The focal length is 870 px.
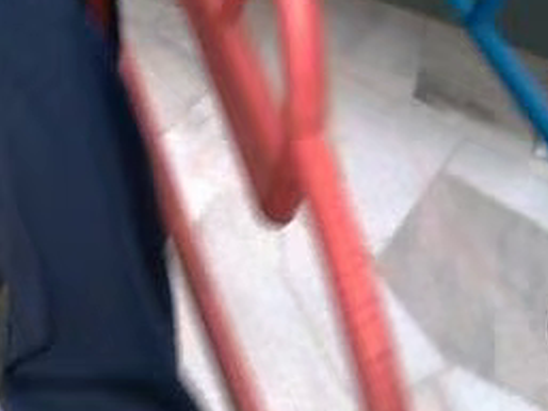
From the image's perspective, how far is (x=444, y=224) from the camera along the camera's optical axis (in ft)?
3.587

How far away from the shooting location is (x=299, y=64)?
0.481ft

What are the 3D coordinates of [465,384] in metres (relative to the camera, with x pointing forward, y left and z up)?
(0.982, -0.215, -0.202)

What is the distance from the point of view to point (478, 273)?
3.492ft

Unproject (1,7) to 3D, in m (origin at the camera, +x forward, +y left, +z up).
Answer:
(0.208, 0.066, 0.048)

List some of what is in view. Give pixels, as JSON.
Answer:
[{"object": "hanger", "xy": [265, 52]}]

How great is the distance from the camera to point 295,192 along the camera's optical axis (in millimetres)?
158

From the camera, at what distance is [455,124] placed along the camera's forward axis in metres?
1.186

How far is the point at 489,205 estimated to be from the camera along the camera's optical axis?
1.122 meters

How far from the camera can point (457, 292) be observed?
3.422 ft

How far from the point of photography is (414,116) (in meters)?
1.181
